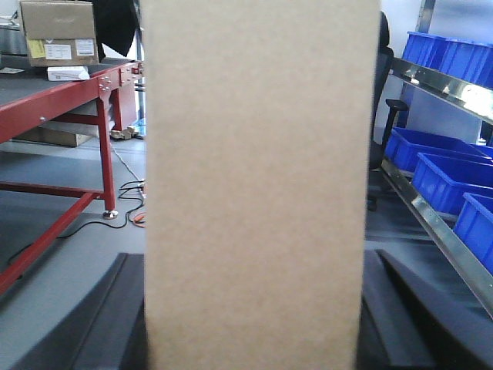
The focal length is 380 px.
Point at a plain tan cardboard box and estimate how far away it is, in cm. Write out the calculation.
Pixel: (259, 155)
Edges: (148, 185), (366, 185)
Apparent size = 366 - 148 = 218 px
Real size: about 4.4 cm
Distance from the camera = focal length * real size / apparent size = 380 * 4.4 / 218 = 7.7 cm
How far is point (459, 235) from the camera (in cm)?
132.0
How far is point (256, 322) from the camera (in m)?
0.080
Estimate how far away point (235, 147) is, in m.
0.076
